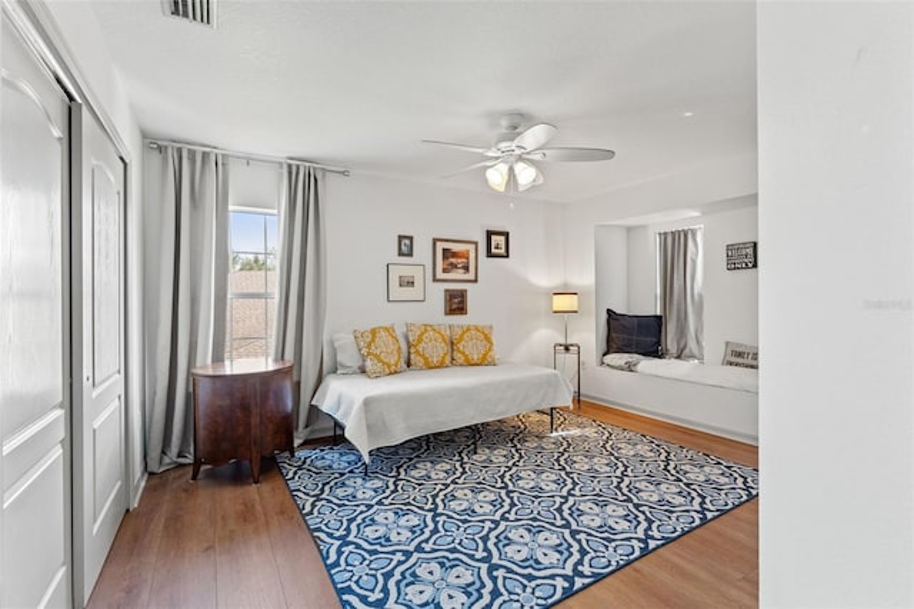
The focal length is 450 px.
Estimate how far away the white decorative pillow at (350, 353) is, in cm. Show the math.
Edges: (348, 332), (348, 374)
True size: about 37.5 cm
Apparent size = 374 - 332 = 42 px
Depth = focal length * true size / apparent size = 450 * 37.5 / 42 = 401.8 cm
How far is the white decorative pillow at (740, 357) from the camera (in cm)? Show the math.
Edges: (723, 352), (758, 358)
True size: about 34.8 cm
Apparent size = sqrt((758 - 723)^2 + (358 - 352)^2) = 36 px
Depth = focal length * true size / apparent size = 450 * 34.8 / 36 = 435.0 cm
